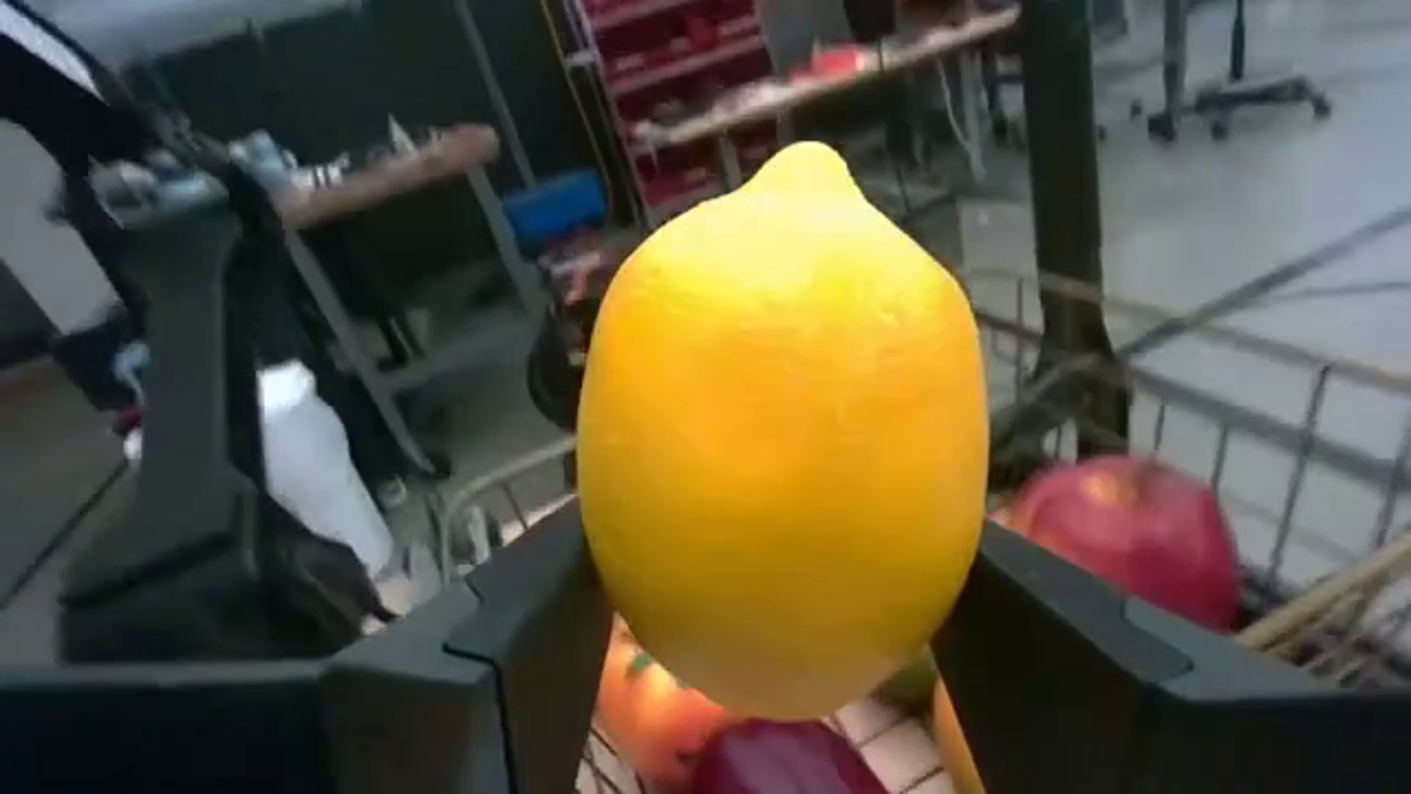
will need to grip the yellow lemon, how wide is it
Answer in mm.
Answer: Just about 51 mm.
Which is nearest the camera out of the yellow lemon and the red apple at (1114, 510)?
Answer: Closer: the yellow lemon
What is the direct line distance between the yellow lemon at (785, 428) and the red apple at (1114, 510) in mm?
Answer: About 221 mm.
